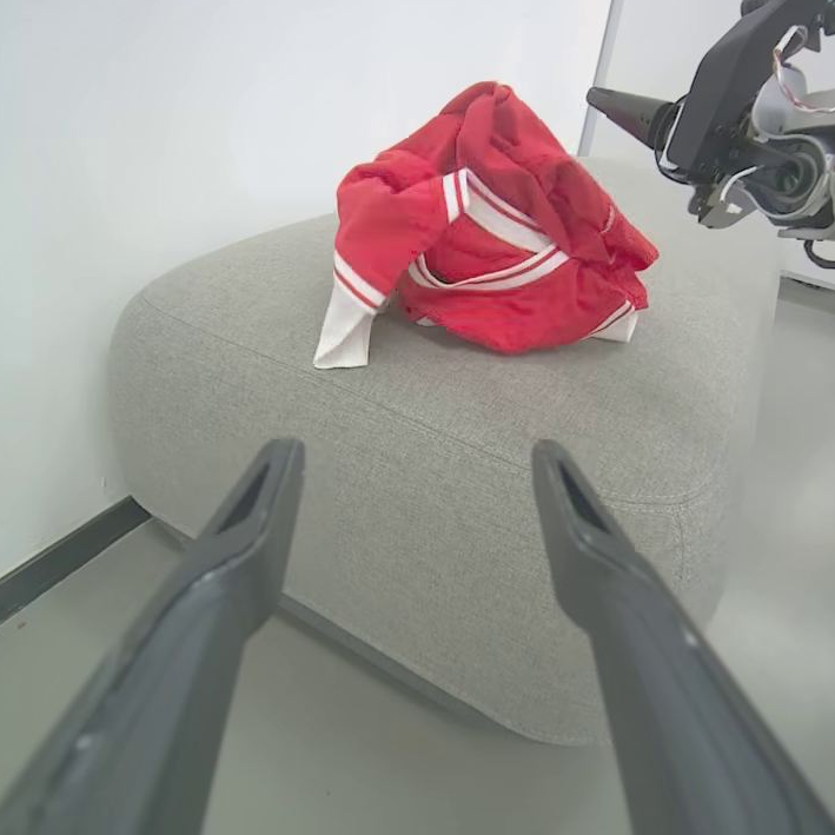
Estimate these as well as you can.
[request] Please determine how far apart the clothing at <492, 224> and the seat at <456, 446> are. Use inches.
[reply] Approximately 6.2 in
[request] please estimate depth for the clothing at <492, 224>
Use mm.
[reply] Approximately 398 mm
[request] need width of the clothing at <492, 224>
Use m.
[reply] Approximately 0.199 m
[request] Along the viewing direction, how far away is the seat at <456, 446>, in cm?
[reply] Approximately 39.6 cm
